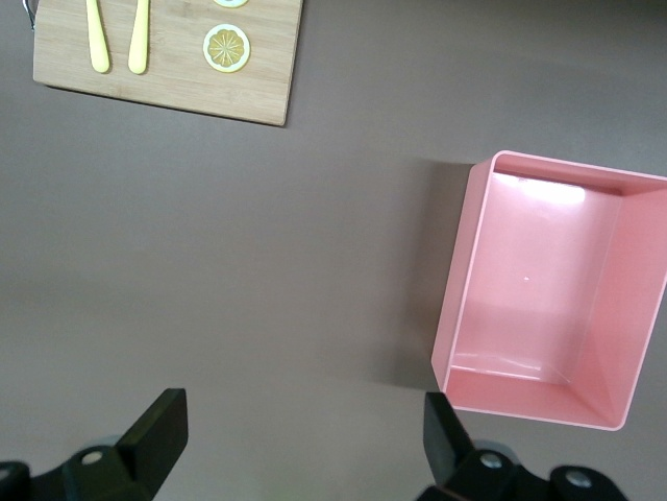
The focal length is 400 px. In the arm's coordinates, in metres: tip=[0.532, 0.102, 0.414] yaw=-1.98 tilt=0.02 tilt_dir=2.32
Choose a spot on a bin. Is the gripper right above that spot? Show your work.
Bin: pixel (464, 281)
Where the gripper would land: (328, 254)
Error right in the picture ≈ 0.168 m
Error up in the picture ≈ -0.023 m
Picture right, in the arm's axes = (cos(yaw), sin(yaw)) = (cos(-1.98), sin(-1.98)) = (-0.398, -0.917)
Picture up, in the arm's axes = (-sin(yaw), cos(yaw)) = (0.917, -0.398)
Move = error right · picture right + error up · picture up = 0.168 · (-0.398, -0.917) + (-0.023) · (0.917, -0.398) = (-0.088, -0.145) m
Target = tip + move = (0.532, 0.102) + (-0.088, -0.145) = (0.444, -0.043) m
Length of the move = √((-0.088)² + (-0.145)²) = 0.170 m
Lined up (within 0.02 m)? 0.170 ≥ 0.02, so no
